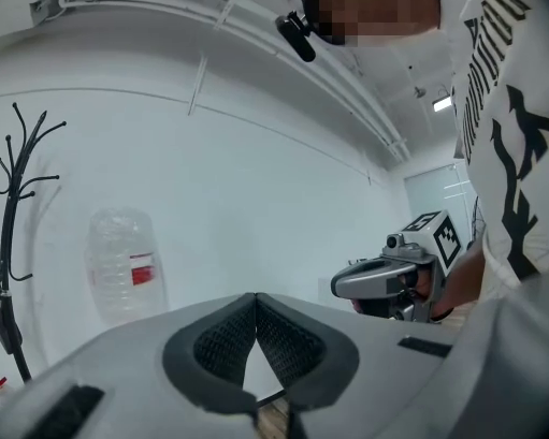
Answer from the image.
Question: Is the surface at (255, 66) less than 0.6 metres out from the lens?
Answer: No.

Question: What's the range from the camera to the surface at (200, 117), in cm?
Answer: About 92.9 centimetres.

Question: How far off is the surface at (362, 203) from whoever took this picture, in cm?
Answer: Roughly 192.3 centimetres from the viewpoint.

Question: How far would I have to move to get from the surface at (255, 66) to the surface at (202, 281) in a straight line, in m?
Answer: Just about 2.024 metres.

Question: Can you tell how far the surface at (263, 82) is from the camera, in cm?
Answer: 131.8 centimetres or so.

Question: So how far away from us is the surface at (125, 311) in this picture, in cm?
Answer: Its depth is about 38.9 centimetres.

